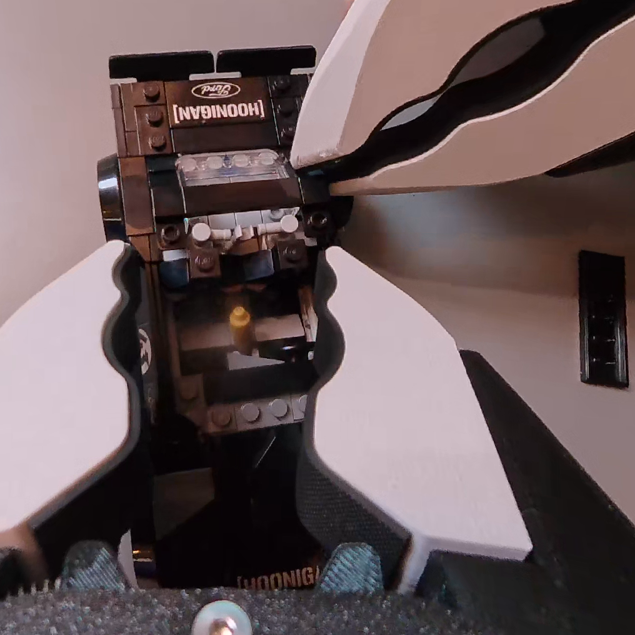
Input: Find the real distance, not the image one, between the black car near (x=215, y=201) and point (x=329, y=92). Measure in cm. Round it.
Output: 4 centimeters
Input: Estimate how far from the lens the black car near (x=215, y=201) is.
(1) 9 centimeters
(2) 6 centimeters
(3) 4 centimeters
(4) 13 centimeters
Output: 4
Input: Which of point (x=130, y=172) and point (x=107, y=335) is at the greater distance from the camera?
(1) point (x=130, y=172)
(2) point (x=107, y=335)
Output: 1
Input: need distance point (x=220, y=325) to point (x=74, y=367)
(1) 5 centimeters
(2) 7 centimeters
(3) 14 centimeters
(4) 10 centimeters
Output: 2
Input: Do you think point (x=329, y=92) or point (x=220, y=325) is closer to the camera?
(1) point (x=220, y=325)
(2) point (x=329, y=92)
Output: 2
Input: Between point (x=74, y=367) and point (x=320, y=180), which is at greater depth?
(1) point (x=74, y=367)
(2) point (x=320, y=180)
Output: 2
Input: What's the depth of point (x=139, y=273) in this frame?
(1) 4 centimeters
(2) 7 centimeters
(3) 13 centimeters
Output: 3
